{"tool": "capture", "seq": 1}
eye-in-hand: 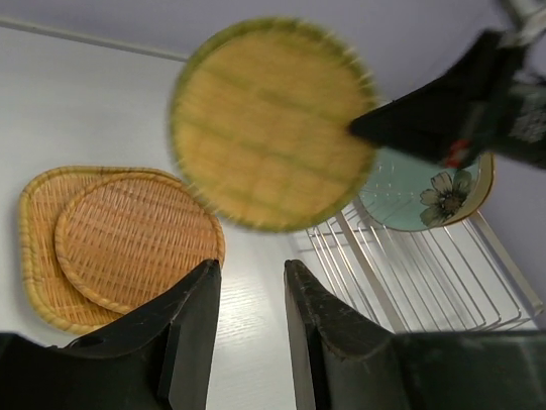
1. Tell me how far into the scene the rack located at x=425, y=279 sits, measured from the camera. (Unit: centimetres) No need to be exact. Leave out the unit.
65
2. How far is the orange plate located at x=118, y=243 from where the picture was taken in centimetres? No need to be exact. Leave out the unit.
40
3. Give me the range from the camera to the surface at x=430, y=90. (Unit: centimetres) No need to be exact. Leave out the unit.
30
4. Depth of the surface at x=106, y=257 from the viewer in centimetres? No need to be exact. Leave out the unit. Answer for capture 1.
39
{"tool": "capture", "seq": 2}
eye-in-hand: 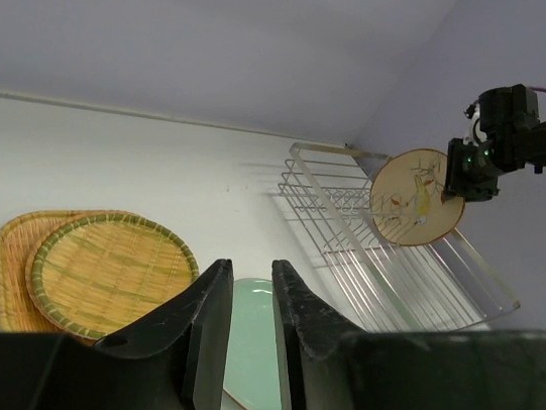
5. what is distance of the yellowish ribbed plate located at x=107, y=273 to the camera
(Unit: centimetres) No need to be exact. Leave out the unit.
44
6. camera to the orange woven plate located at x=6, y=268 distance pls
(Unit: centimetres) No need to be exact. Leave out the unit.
40
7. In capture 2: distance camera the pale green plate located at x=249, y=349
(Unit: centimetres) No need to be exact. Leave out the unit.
49
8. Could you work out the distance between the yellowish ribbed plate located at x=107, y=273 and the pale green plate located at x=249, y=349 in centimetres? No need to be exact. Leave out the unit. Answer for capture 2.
19
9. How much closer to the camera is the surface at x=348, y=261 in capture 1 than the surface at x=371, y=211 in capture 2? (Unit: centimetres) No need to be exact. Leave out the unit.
25
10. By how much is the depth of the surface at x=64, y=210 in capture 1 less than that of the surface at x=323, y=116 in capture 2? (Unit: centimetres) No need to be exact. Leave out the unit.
63
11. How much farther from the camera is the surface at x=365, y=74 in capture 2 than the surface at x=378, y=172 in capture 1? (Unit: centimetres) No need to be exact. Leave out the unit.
32
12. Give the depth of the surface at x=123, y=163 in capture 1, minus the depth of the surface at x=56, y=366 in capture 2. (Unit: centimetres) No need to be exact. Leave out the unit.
47
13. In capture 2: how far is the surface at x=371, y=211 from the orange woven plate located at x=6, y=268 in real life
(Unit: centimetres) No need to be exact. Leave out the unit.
66
